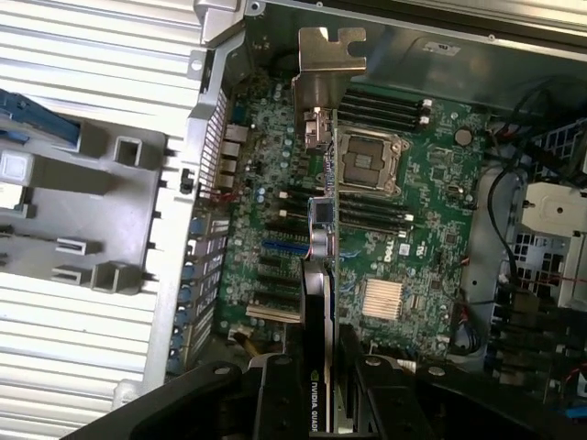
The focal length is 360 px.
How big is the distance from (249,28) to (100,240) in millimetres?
309

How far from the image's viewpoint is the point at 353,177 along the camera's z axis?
0.43 meters

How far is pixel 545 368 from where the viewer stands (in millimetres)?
352

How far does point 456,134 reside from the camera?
1.402ft

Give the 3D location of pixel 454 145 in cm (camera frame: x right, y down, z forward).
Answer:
(19.2, -9.4, 43.1)

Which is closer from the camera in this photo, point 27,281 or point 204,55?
point 204,55

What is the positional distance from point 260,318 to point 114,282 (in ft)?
0.56

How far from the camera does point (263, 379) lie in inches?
3.99

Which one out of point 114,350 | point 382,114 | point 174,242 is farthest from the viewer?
point 114,350

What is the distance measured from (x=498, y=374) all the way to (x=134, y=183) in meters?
0.46

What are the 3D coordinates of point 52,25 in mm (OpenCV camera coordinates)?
(-300, -247, 446)

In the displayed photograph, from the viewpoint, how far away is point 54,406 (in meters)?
0.46

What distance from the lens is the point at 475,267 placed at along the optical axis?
0.44 metres

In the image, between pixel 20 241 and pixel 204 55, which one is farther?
pixel 20 241

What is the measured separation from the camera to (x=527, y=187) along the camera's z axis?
356 millimetres

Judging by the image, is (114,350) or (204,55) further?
(114,350)

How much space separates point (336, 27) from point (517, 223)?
0.26m

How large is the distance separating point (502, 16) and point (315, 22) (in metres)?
0.15

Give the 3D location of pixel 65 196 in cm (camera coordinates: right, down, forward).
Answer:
(-28.2, -3.4, 44.3)

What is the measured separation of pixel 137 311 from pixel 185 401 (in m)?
0.41

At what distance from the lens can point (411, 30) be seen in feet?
0.94

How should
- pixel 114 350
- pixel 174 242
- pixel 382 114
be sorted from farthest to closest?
pixel 114 350, pixel 382 114, pixel 174 242

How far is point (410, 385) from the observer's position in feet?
0.33
